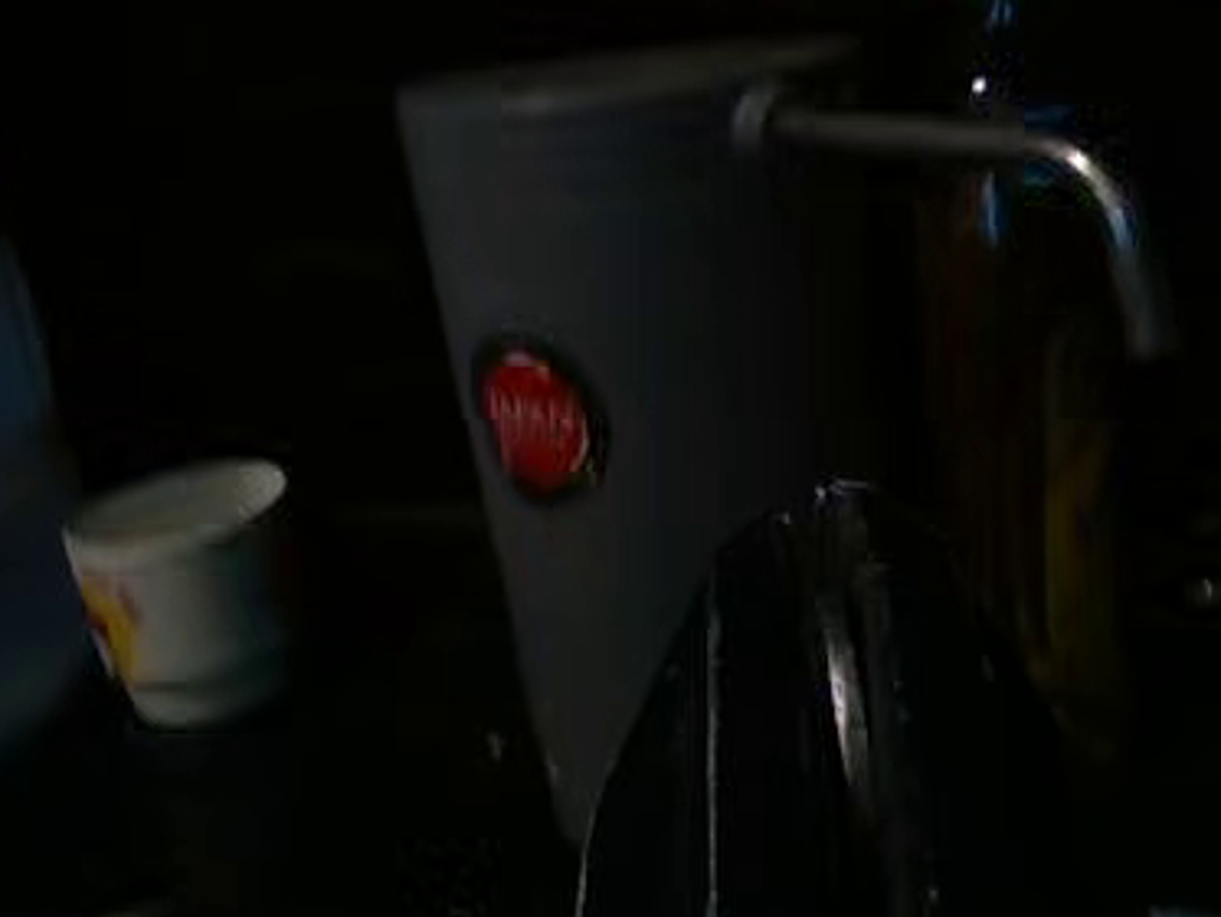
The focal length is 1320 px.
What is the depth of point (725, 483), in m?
0.345
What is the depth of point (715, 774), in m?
0.071
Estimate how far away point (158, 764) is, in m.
0.500
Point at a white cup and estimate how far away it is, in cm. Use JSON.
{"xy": [175, 548], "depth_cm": 49.7}
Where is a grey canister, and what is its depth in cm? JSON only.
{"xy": [613, 253], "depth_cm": 32.8}
